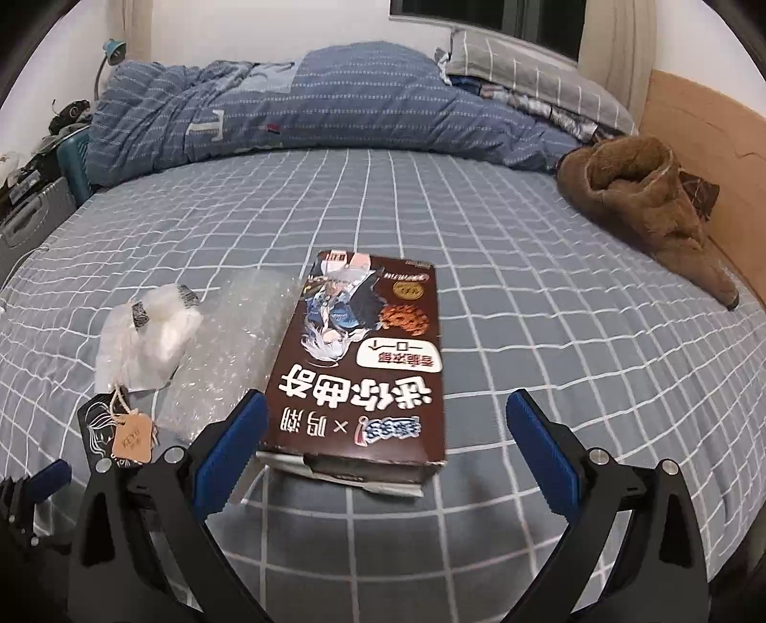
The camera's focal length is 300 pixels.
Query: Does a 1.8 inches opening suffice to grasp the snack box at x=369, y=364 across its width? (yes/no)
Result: no
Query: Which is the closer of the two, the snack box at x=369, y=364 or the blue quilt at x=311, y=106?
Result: Looks like the snack box.
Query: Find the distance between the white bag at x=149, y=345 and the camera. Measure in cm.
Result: Its depth is about 16.7 centimeters.
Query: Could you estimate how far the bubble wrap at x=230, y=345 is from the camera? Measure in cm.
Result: About 16.8 centimeters.
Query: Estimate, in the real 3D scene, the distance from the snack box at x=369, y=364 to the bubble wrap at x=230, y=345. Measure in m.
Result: Around 0.093 meters.
